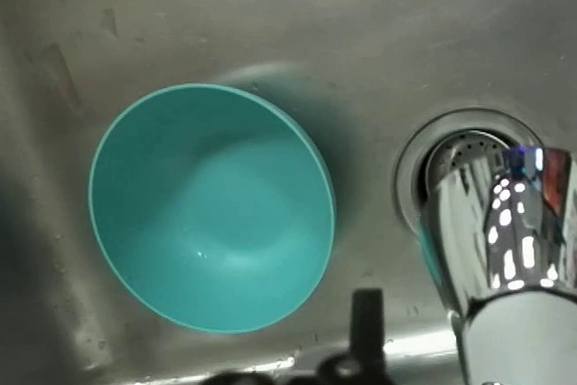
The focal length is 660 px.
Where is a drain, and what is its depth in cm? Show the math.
Position in the image: (471, 133)
Edges: (395, 195), (509, 116)
Size in the image = √((509 − 395)² + (195 − 116)²) = 139 px
Real size ≈ 9.8 cm
Depth = focal length × real size / size in the image = 660 × 9.8 / 139 = 46.5 cm
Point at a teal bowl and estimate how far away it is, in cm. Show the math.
Position in the image: (210, 190)
Edges: (211, 85), (211, 332)
Size in the image = 332 − 85 = 247 px
Real size ≈ 16.9 cm
Depth = focal length × real size / size in the image = 660 × 16.9 / 247 = 45.2 cm
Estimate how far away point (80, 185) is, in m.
0.517
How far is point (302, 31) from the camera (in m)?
0.458
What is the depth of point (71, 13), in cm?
47.3
